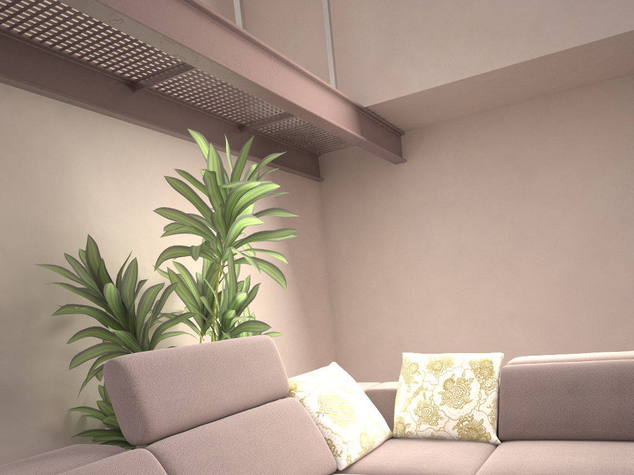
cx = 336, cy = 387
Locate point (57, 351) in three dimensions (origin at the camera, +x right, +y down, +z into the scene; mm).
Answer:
(-1188, -152, 2391)

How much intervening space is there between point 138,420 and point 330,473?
835 mm

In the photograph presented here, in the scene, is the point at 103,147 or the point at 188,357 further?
the point at 103,147

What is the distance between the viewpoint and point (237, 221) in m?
2.32

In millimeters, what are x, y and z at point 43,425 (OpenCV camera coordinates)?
(-1214, 157, 2325)

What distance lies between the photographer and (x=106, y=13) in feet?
5.90

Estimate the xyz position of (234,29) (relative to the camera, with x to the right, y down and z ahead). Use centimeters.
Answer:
(-43, -150, 235)

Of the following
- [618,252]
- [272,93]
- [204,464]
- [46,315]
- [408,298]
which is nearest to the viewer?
[204,464]

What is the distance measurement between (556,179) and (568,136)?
10.1 inches

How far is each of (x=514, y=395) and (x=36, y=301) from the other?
205cm

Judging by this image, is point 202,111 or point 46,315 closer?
point 46,315

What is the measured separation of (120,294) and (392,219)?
8.24 feet

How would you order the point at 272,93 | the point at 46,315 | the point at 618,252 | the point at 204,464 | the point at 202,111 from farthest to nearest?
the point at 618,252 > the point at 202,111 > the point at 272,93 > the point at 46,315 > the point at 204,464

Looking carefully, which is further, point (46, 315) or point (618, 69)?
point (618, 69)

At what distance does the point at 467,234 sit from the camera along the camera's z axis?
157 inches

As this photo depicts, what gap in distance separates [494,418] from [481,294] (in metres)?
1.78

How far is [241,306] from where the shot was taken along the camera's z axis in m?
2.30

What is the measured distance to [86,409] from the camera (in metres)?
2.37

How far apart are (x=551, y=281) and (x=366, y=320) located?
1394 mm

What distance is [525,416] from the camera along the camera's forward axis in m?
2.39

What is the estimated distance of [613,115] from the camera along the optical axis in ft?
11.3

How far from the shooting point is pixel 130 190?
2761mm

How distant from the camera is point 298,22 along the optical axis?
11.7 feet
